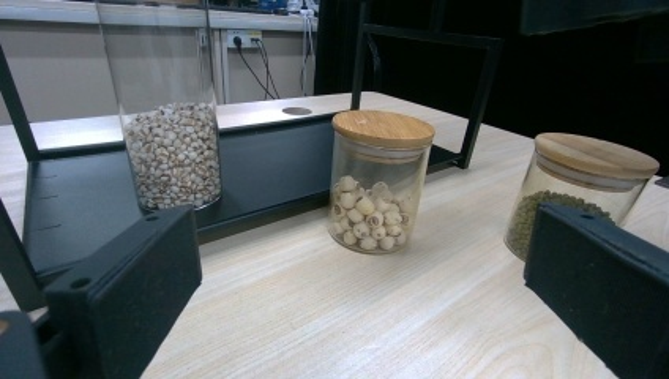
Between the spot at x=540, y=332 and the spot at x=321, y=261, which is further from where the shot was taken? The spot at x=321, y=261.
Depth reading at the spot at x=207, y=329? About 17.6 centimeters.
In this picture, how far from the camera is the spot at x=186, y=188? About 25.0 centimeters.
